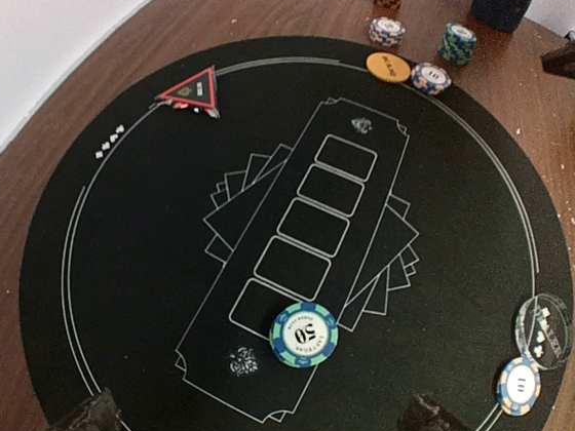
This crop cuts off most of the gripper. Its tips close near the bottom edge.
**Question:** Horizontal and vertical move so the jaws point at the red triangle marker, in mm? Reply in plain English.
**Answer:** 60 mm left and 88 mm up in the end effector's frame.

**Question:** Tool tip moves 400 mm along its heading. Still short of the red triangle marker afterwards? True or false?
**Answer:** False.

